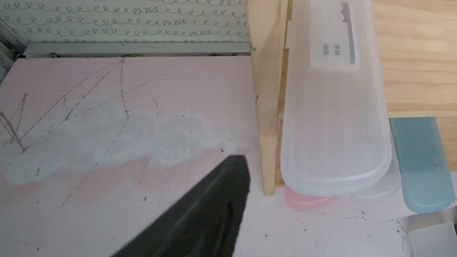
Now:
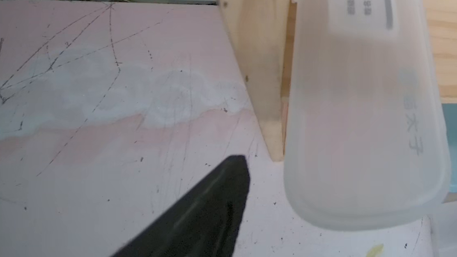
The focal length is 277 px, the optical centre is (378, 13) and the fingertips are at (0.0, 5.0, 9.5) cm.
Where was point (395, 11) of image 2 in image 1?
[356, 51]
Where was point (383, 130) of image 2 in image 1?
[345, 130]
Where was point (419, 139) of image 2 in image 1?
[369, 133]
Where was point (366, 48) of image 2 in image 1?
[335, 78]
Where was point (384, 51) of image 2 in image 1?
[348, 79]
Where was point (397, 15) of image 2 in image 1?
[358, 54]
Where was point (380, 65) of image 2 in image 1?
[344, 89]
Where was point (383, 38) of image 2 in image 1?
[348, 70]
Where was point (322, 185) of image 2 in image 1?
[304, 164]
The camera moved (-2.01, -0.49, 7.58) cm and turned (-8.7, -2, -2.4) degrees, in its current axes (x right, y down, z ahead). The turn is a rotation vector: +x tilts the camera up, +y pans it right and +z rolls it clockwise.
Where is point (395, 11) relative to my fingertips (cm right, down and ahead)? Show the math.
Match in image 1: (356, 51)
Lens distortion: small
Corrected for the turn = (356, 51) rotated by (8.7, 2, 2.4) degrees = (365, 8)
Shift in x = 365 - 395 = -30 px
Pixels from centre = 365 - 378 = -13 px
Depth = (focal length * move right - pixels from centre * move ahead) / shift = (277 * (-2.01) - (-13) * 7.58) / (-30) = (-556.77 - (-98.54)) / (-30) = -458.23 / (-30) = 15.3 cm
Right of the camera = (x - centre x) * depth / focal length = (395 - 378) * 15.3 / 277 = 0.9 cm
Down from the camera = (y - centre y) * depth / focal length = (11 - 13) * 15.3 / 277 = -0.1 cm
Offset = (right, down, depth) - fingertips = (0.9, -0.1, 15.3) - (0.0, 5.0, 9.5) = (0.9, -5.1, 5.8) cm
Between the fingers? no
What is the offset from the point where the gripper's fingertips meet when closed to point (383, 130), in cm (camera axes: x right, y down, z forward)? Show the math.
Match in image 1: (345, 130)
Lens distortion: small, but non-square pixels can throw off triangulation
Depth ~ 12.3 cm
Right of the camera ~ 0.2 cm
Down from the camera ~ 4.9 cm
Offset = (right, down, depth) - fingertips = (0.2, 4.9, 12.3) - (0.0, 5.0, 9.5) = (0.2, -0.1, 2.8) cm
Between the fingers? no
